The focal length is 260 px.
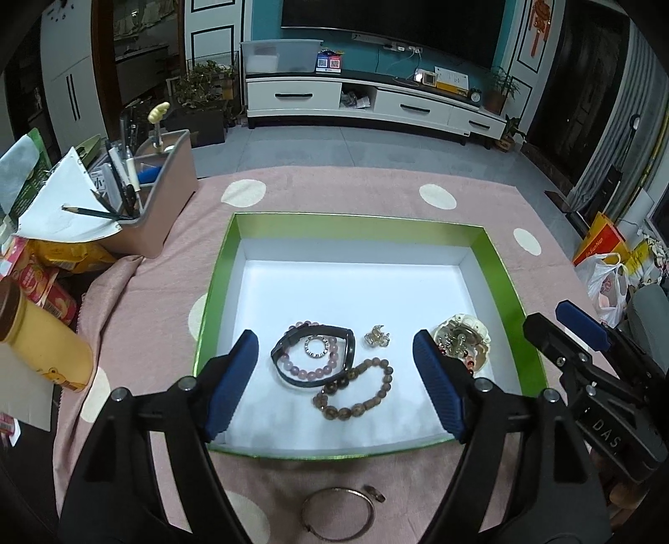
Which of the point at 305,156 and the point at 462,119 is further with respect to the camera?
the point at 462,119

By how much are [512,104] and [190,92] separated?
8.854ft

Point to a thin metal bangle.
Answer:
[339,517]

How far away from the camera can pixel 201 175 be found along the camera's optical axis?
113.3cm

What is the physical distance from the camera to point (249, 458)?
160mm

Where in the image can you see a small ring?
(374, 494)

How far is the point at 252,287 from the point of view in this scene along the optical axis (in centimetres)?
26.3

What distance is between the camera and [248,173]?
15.17 inches

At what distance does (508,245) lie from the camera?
1.186ft

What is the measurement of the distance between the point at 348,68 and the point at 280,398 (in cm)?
203.0

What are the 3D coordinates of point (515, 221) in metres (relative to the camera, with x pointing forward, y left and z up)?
(0.409, -0.354, 0.085)

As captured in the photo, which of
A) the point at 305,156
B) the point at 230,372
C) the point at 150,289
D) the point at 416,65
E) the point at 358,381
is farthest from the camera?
the point at 416,65

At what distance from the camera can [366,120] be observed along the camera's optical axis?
158.6 cm

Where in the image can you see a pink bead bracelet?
[312, 370]

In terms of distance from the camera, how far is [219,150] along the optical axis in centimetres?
129.9

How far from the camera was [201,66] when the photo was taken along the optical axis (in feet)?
3.689

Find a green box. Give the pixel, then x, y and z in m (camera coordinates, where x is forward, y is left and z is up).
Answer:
[218, 289], at (0.191, 0.093, -0.019)

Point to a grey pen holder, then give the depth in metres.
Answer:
(167, 184), 0.275 metres

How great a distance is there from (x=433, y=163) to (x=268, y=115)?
110.0cm

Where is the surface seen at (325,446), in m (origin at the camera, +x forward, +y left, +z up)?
(0.175, 0.008, -0.150)

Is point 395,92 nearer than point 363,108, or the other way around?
point 395,92

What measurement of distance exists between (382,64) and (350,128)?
620 millimetres

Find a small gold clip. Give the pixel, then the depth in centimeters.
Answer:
[376,337], 22.9 centimeters
